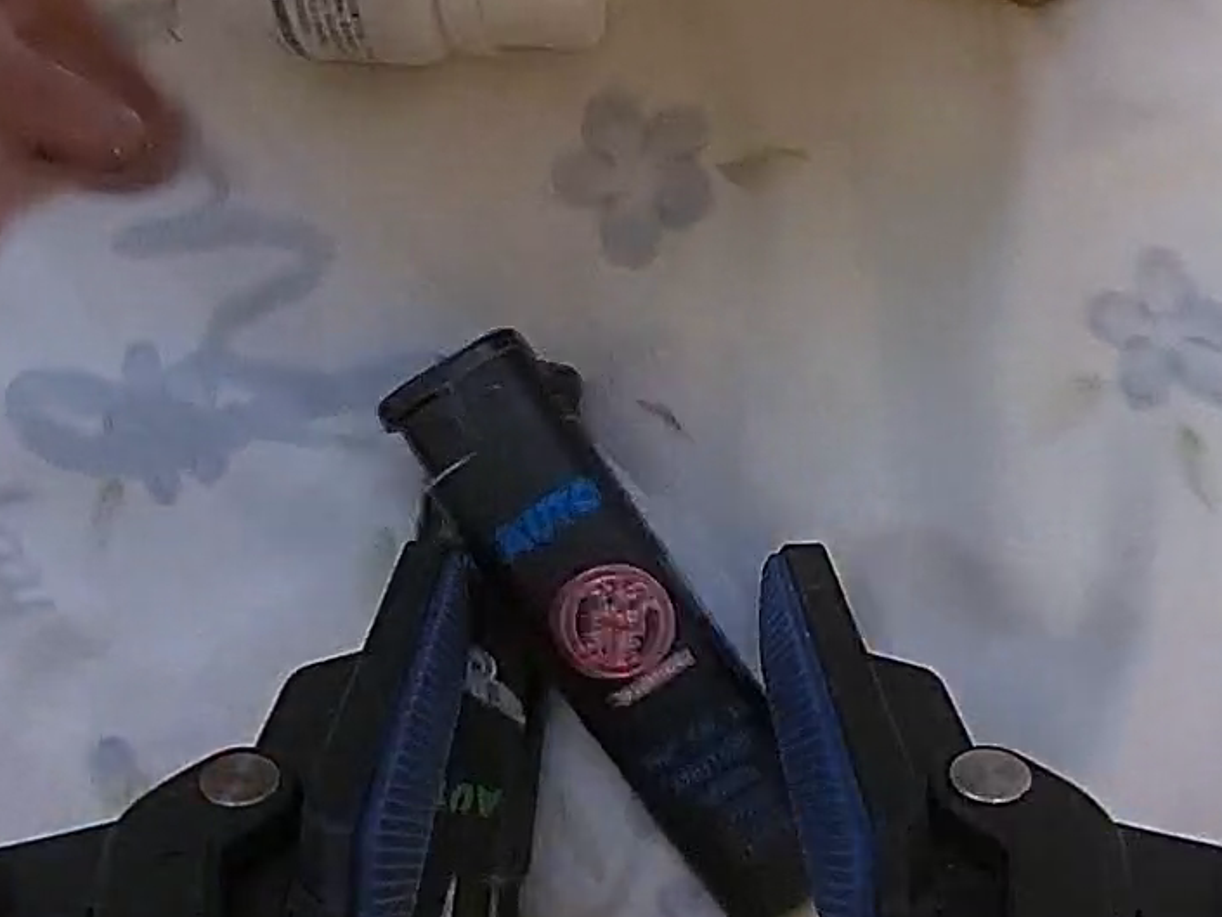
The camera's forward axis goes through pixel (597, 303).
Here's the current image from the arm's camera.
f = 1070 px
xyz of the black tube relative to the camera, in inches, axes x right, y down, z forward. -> [0.0, 1.3, 4.4]
